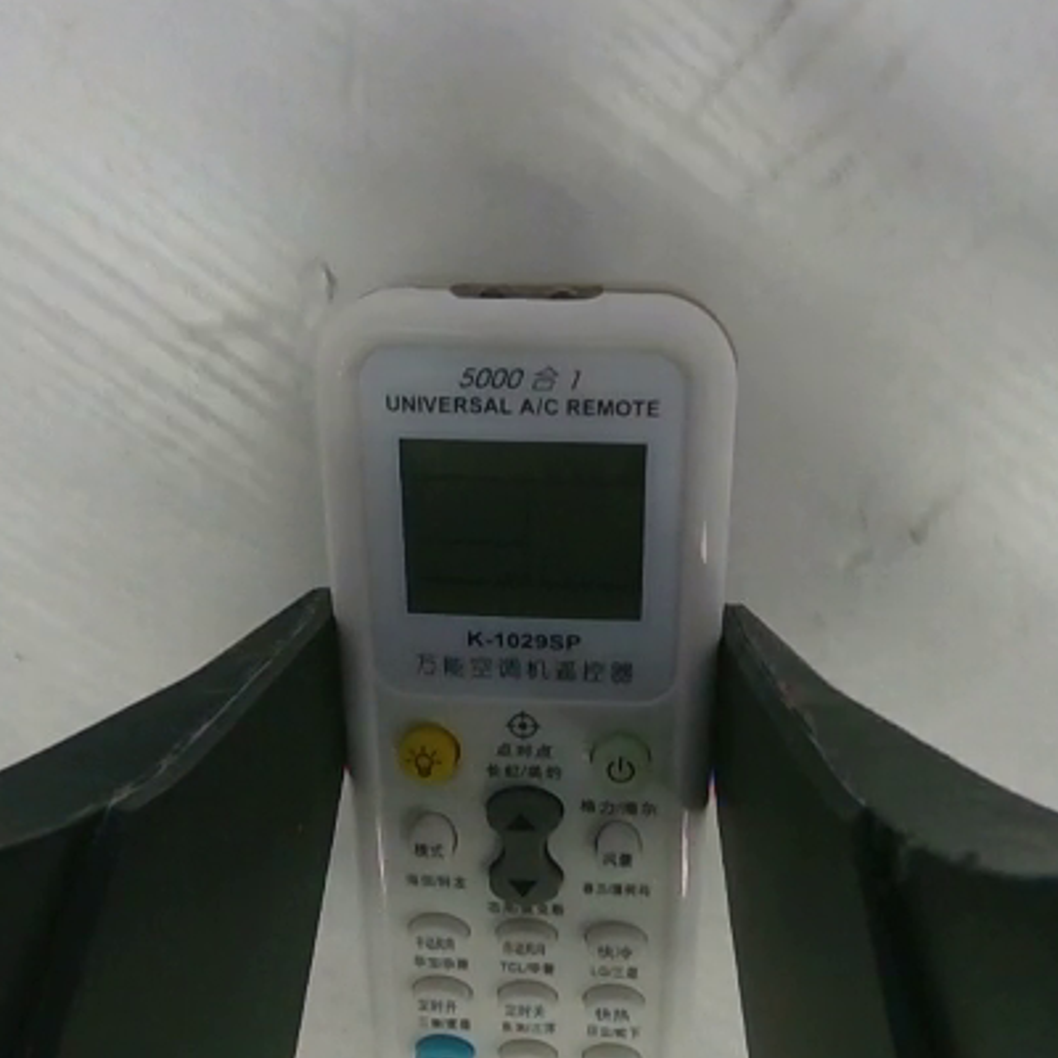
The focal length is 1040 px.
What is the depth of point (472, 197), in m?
0.14
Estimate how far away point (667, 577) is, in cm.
12.7
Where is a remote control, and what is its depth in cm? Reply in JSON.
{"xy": [530, 443], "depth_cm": 12.3}
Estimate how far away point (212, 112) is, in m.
0.13
